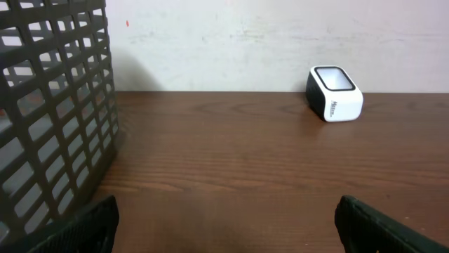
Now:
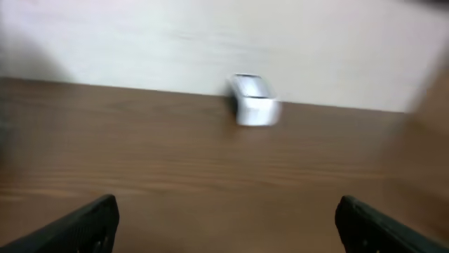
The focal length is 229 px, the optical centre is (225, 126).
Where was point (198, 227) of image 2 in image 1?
[283, 226]
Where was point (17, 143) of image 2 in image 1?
[127, 144]
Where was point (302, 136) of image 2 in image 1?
[398, 131]
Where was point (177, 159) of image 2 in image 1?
[258, 157]
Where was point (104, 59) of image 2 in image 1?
[186, 67]
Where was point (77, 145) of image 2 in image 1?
[169, 145]
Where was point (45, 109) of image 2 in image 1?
[143, 115]
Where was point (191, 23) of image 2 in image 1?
[263, 21]
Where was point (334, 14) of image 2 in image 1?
out of view
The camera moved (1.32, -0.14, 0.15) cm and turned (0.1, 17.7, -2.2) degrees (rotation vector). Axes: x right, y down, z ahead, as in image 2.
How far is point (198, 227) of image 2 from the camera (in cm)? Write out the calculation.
Same point in image 1: (283, 226)
Lens distortion: small
With the camera's turn undone = (283, 226) rotated by (-0.1, -17.7, 2.2) degrees = (207, 225)
Parallax in x = 207 - 198 = 9 px, too small to triangulate
Estimated depth ≈ 28.8 cm
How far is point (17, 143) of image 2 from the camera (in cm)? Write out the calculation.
Same point in image 1: (127, 144)
Lens distortion: small
With the camera's turn undone = (127, 144) rotated by (-0.1, -17.7, 2.2) degrees = (26, 142)
Parallax in x = 26 - 17 = 9 px, too small to triangulate
Estimated depth ≈ 33.2 cm
